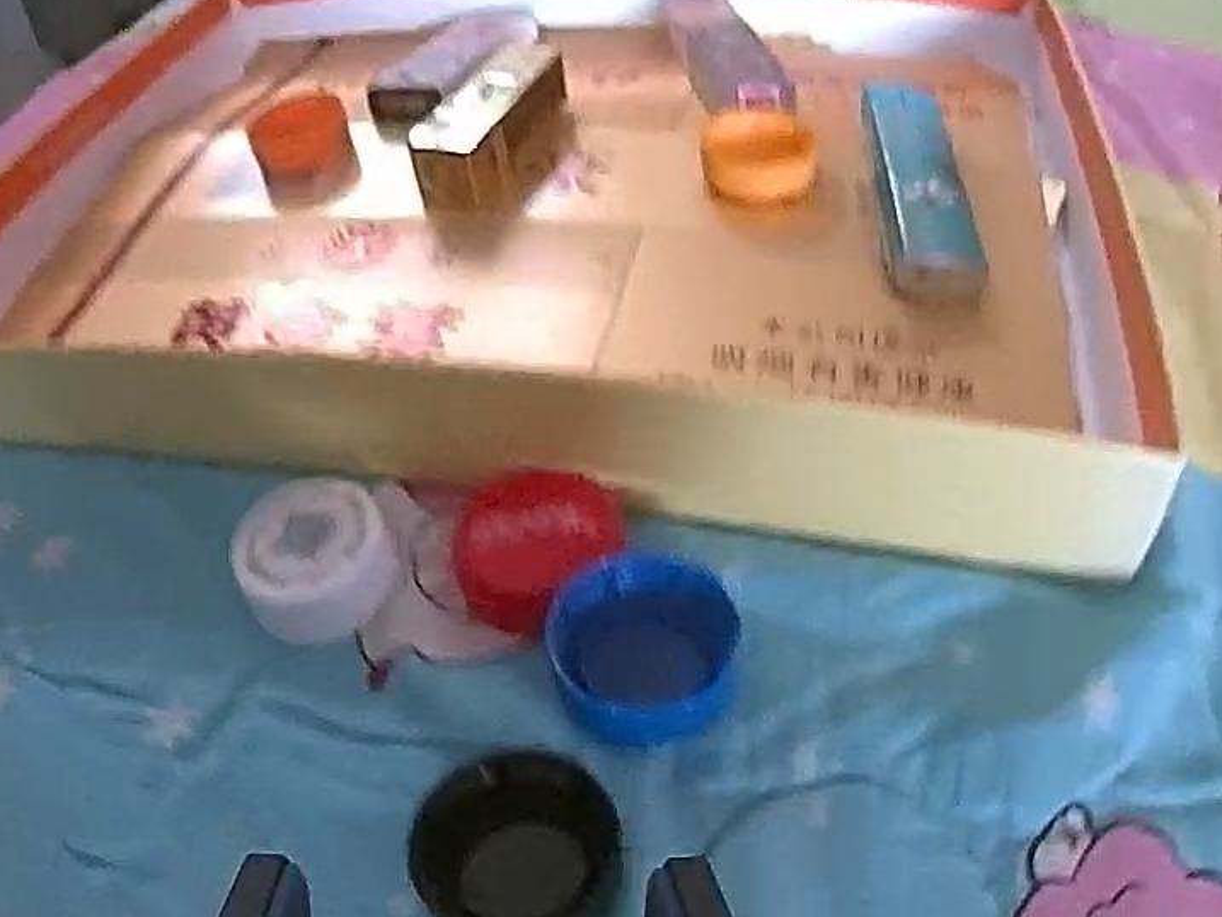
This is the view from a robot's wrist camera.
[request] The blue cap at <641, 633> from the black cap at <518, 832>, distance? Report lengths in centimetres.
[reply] 3.9 cm
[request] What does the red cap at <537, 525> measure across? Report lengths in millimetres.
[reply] 31 mm
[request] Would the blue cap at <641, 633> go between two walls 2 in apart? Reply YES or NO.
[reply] YES
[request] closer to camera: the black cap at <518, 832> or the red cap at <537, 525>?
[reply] The black cap
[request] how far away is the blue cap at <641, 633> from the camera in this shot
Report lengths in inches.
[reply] 6.7 in
